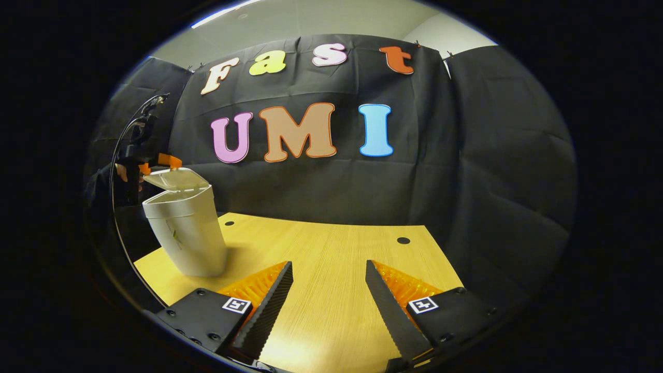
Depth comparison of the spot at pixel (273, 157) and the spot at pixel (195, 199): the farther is the spot at pixel (273, 157).
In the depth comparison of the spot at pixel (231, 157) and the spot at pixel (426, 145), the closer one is the spot at pixel (426, 145).
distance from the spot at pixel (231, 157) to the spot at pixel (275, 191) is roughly 0.339 m
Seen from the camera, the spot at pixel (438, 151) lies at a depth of 0.660 m.
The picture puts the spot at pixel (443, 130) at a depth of 0.625 m.
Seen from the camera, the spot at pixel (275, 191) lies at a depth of 0.834 m.
